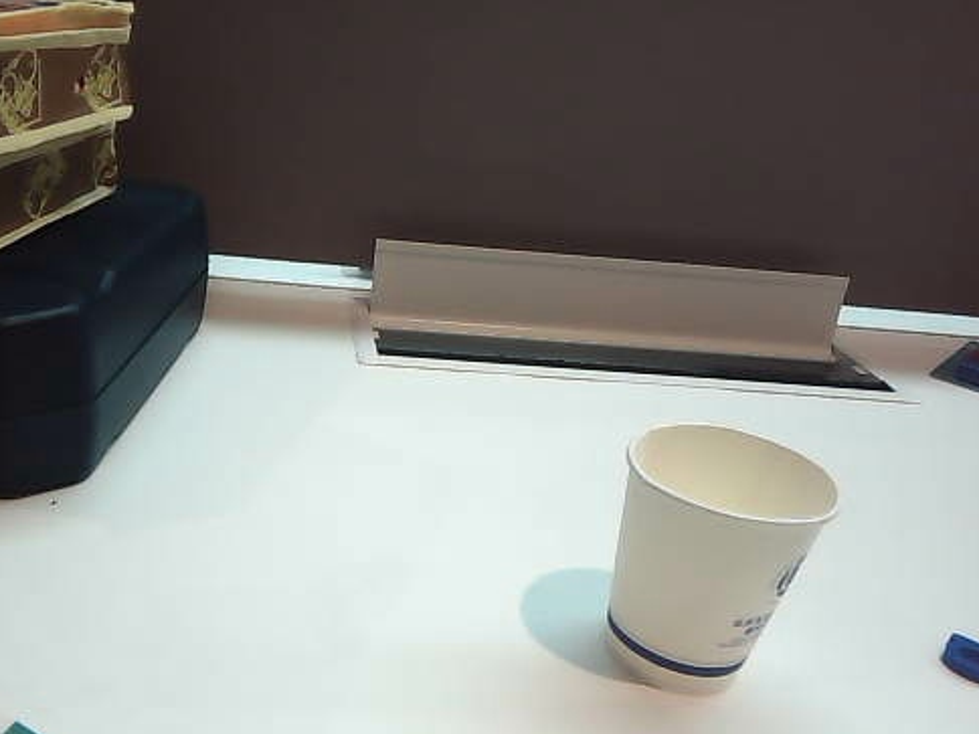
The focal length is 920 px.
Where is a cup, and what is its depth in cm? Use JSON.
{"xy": [668, 611], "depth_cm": 33.4}
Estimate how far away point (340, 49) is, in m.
0.640
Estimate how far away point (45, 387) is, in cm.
40.2
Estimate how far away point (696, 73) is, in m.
0.659
